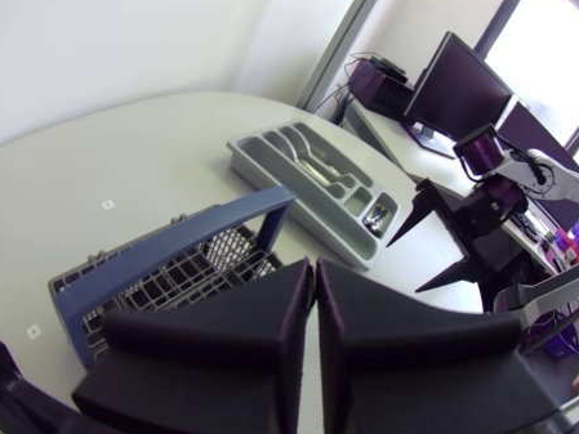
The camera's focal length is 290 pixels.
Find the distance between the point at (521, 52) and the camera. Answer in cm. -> 140.2 centimetres, roughly.
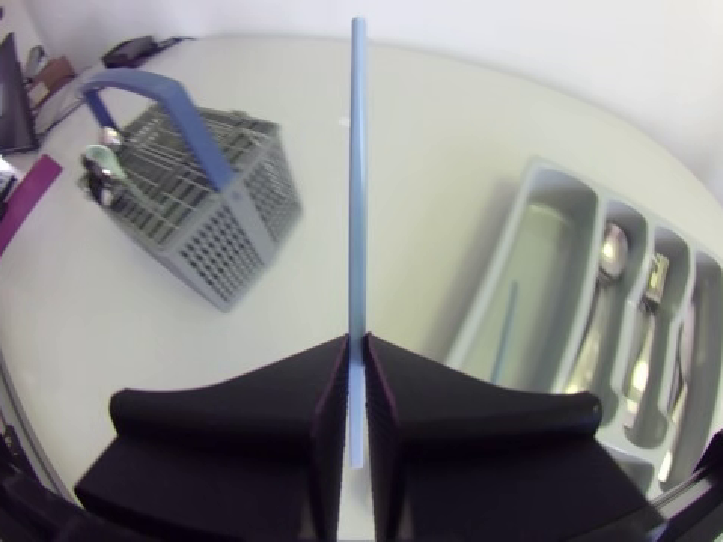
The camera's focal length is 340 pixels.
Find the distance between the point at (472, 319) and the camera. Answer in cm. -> 24.4 centimetres, roughly.
